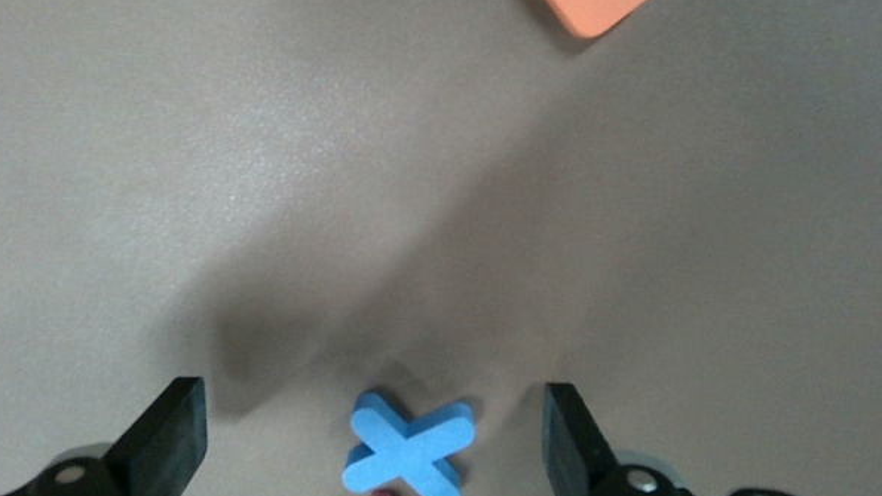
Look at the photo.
What left-right and up-down translation of the end effector aligns it with the blue cross-shaped letter, leaving depth alone (cm)? Answer in JSON. Use signs: + is right and up.

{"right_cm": 0.7, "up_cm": -0.2}

